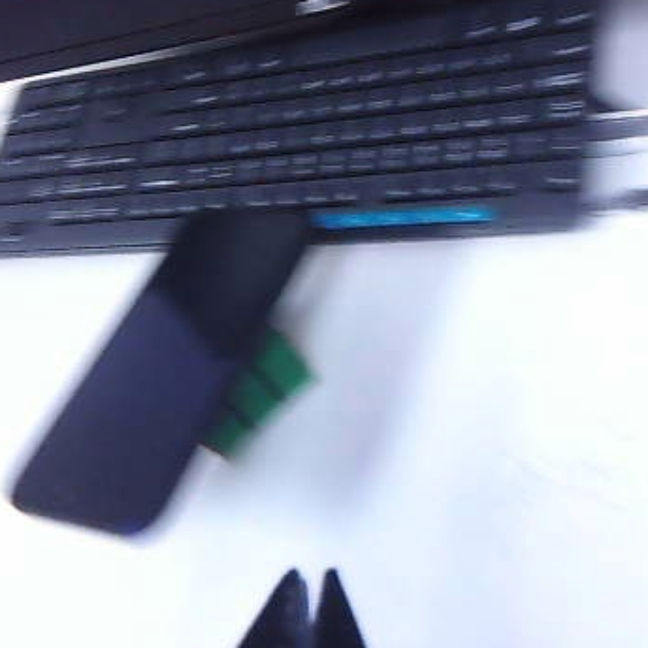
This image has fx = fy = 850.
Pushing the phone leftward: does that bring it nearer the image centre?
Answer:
No
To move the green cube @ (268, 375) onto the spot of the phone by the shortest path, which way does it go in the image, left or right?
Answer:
Left
